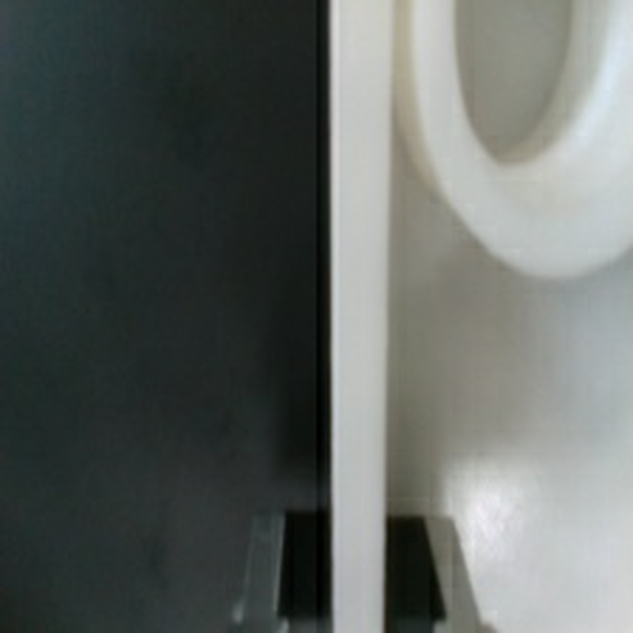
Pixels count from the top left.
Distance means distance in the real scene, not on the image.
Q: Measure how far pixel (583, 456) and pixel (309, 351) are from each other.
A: Approximately 4.9 cm
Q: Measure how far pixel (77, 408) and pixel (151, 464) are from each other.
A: Approximately 1.6 cm
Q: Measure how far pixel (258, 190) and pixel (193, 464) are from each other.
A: Approximately 3.5 cm
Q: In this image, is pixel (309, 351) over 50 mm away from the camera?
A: Yep
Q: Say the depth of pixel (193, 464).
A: Approximately 9.2 cm
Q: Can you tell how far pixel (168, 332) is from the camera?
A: Approximately 8.8 cm
